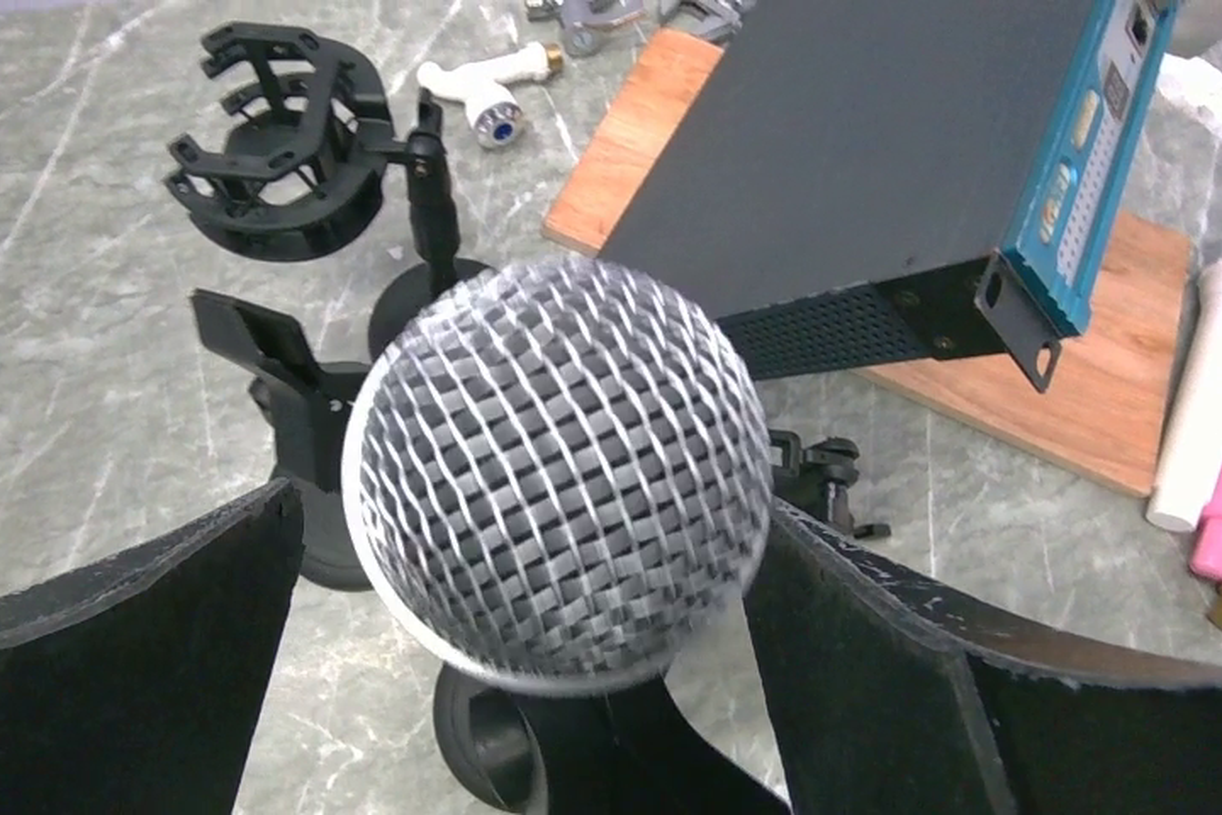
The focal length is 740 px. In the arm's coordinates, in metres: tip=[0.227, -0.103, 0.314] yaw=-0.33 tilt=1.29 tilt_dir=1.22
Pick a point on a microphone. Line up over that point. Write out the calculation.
Microphone: at (559, 450)
Where the gripper would land: (519, 498)
Offset right in the picture ≈ 0.004 m
Offset up in the picture ≈ -0.008 m (as if seen from straight overhead; perspective puts the point's pixel above the landing spot)
Picture right, in the arm's axes = (cos(yaw), sin(yaw)) = (cos(-0.33), sin(-0.33)) = (0.946, -0.324)
Picture up, in the arm's axes = (-sin(yaw), cos(yaw)) = (0.324, 0.946)
Move = offset right * picture right + offset up * picture up = 0.004 * (0.946, -0.324) + (-0.008) * (0.324, 0.946) = (0.001, -0.009) m
New position = tip + move = (0.227, -0.103) + (0.001, -0.009) = (0.228, -0.112) m
Length of the move = sqrt(0.001^2 + (-0.009)^2) = 0.009 m
Lined up to begin with (within 0.02 m)? 0.009 < 0.02, so yes
